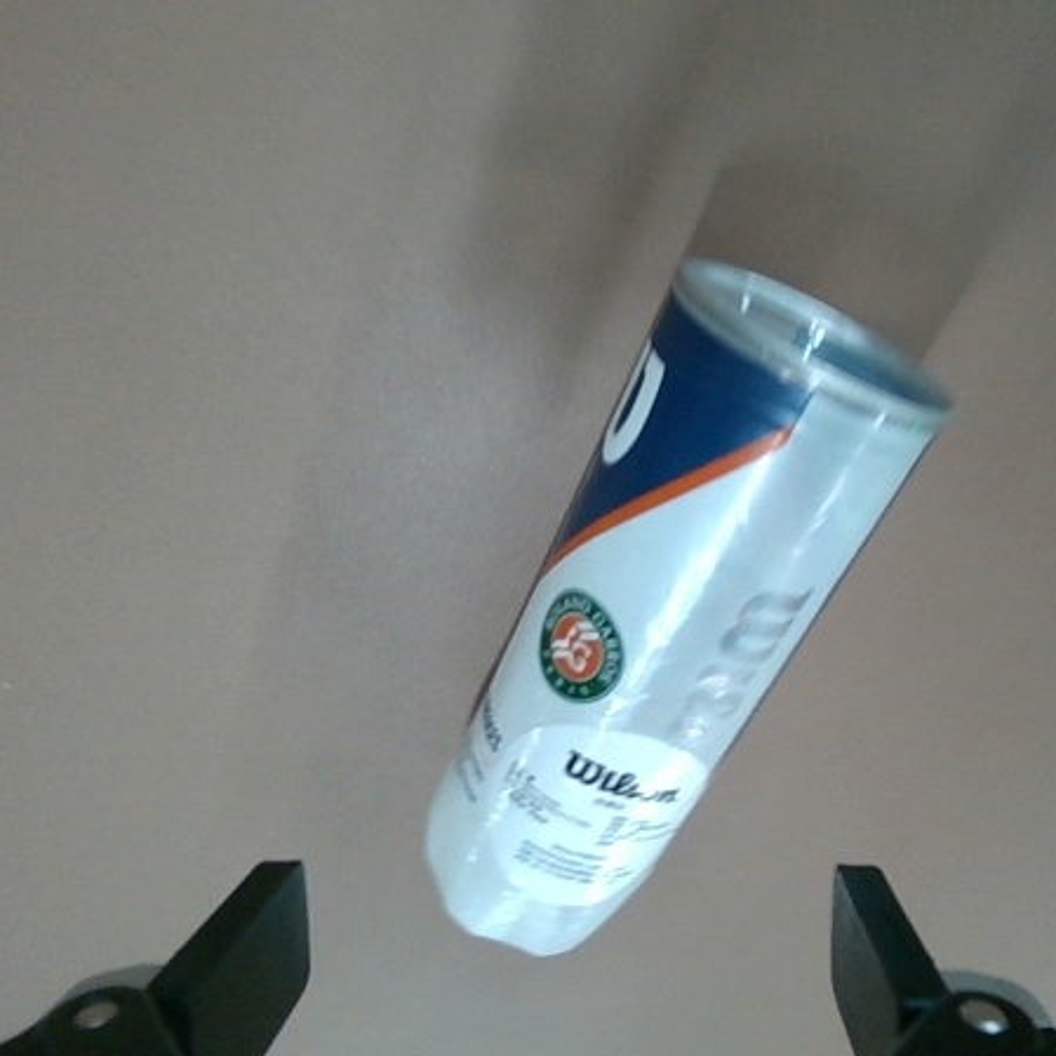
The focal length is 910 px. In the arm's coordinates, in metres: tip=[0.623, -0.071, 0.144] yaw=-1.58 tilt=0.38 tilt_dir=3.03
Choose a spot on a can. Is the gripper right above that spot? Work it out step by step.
Can: at (770, 424)
Where the gripper would land: (598, 679)
Error right in the picture ≈ 0.039 m
Error up in the picture ≈ 0.068 m
Picture right, in the arm's axes = (cos(yaw), sin(yaw)) = (cos(-1.58), sin(-1.58)) = (-0.009, -1.000)
Picture up, in the arm's axes = (-sin(yaw), cos(yaw)) = (1.000, -0.009)
Move = error right × picture right + error up × picture up = 0.039 × (-0.009, -1.000) + 0.068 × (1.000, -0.009) = (0.068, -0.040) m
Target = tip + move = (0.623, -0.071) + (0.068, -0.040) = (0.691, -0.111) m
Distance to move = √(0.068² + (-0.040)²) = 0.079 m
Lined up (within 0.02 m)? 0.079 ≥ 0.02, so no
